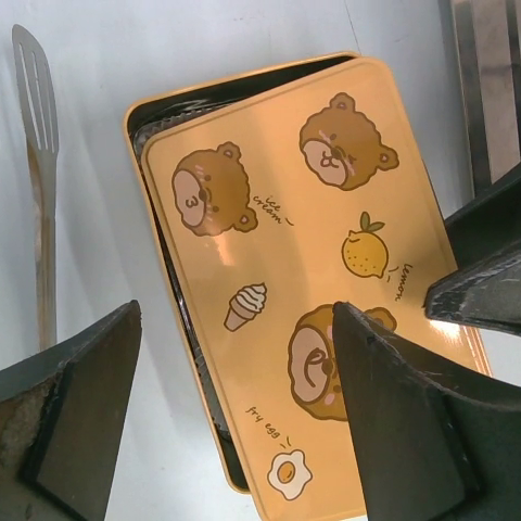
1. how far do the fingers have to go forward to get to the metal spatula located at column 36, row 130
0.112 meters
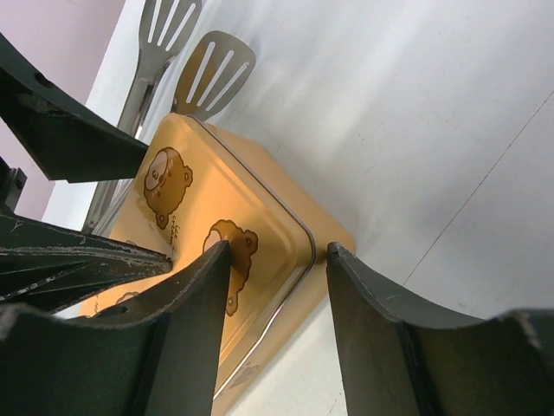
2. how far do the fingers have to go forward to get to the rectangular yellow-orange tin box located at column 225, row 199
0.023 meters
